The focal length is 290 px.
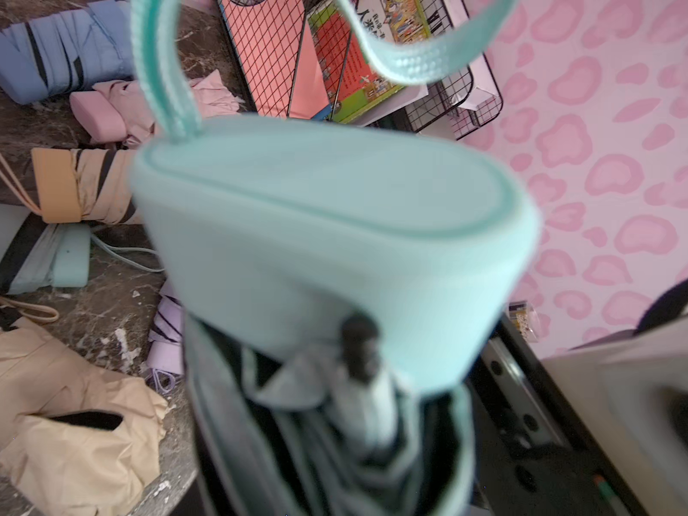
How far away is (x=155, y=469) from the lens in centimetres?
20.6

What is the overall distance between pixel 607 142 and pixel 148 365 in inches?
30.77

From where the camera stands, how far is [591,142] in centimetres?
58.5

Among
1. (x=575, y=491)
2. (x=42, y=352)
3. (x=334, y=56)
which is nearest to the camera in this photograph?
(x=575, y=491)

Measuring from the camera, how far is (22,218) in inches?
7.70

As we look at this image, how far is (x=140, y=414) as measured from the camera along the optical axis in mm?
207

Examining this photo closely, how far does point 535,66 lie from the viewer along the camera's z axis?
0.597 m

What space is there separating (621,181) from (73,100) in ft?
2.682

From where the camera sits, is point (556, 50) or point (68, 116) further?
point (556, 50)

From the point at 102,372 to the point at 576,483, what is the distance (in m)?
0.282

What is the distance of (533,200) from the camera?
0.646 metres

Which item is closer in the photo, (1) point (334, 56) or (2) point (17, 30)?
(2) point (17, 30)

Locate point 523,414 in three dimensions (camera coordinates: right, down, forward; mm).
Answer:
(68, 56, 119)

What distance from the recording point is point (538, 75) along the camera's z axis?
59.7 centimetres

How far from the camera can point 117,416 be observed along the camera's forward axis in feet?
0.637

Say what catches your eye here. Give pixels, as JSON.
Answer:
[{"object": "mint-green umbrella", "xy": [334, 223]}]

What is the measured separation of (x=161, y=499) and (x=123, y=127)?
0.322m

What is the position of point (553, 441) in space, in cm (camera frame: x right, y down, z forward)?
(7.4, 6.1, 11.1)
